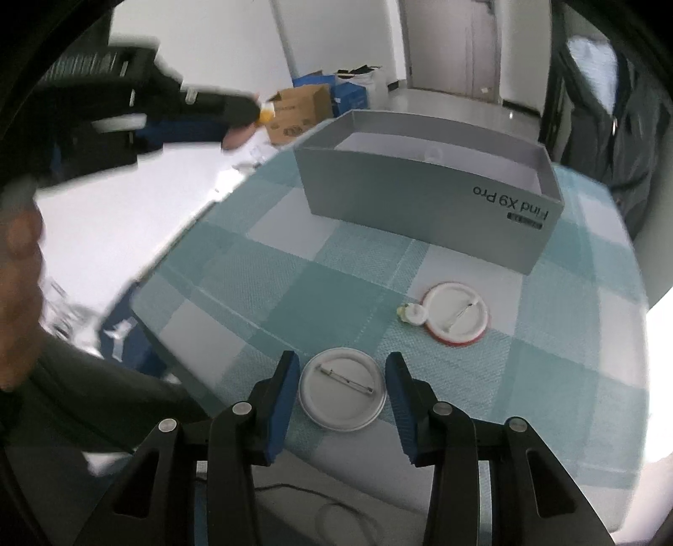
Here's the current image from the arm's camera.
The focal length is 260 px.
- Could you tell me how far apart the spot at [348, 278] and the spot at [226, 141] really are? Measure in centimeters. A rough figure will do. Format: JSON
- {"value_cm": 11}
- Could you tell me how far apart the spot at [389, 172] and the spot at [520, 466] really are? Measure in centimeters. A rough figure will do. Format: JSON
- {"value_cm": 16}
- Could you tell me how far apart the spot at [279, 232] and the spot at [284, 368] really are? Measure in centimeters. A rough figure will do. Format: JSON
- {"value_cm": 13}
- Work out whether the spot at [389, 172] or the spot at [279, 232] is the more distant one. Format: JSON
- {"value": "spot at [279, 232]"}
- Would you say the spot at [544, 269] or the spot at [284, 368] is farther from the camera? Format: JSON
- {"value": "spot at [544, 269]"}
